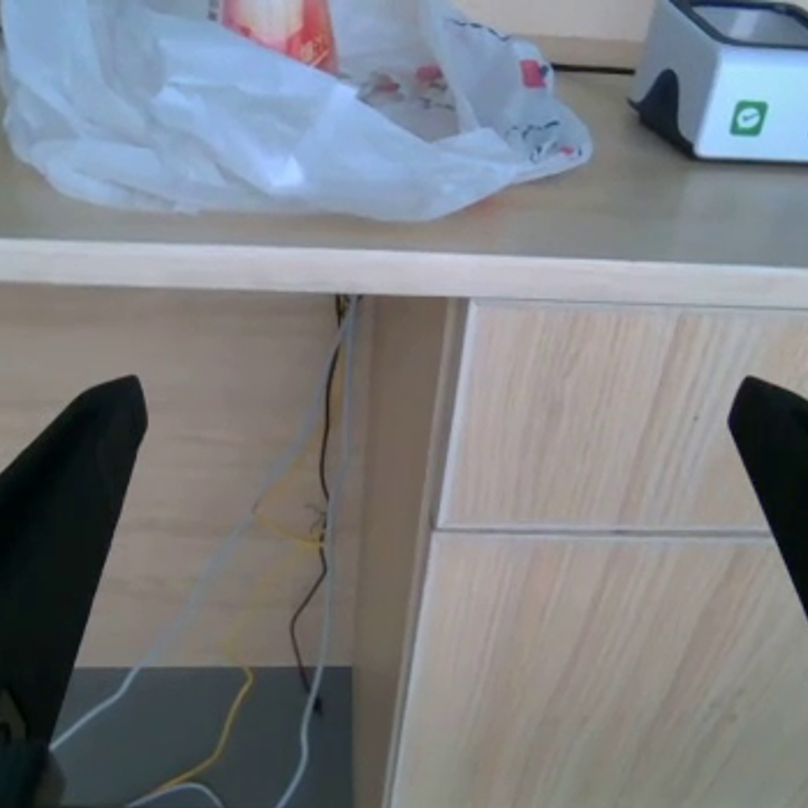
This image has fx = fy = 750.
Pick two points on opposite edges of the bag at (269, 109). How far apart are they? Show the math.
Physical span ~ 27.9 cm
Endpoints: (8, 109), (568, 109)
Span in pixels = 568 - 8 = 560 px
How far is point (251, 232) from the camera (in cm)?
31.4
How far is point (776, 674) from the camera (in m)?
0.551
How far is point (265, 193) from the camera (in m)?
0.276
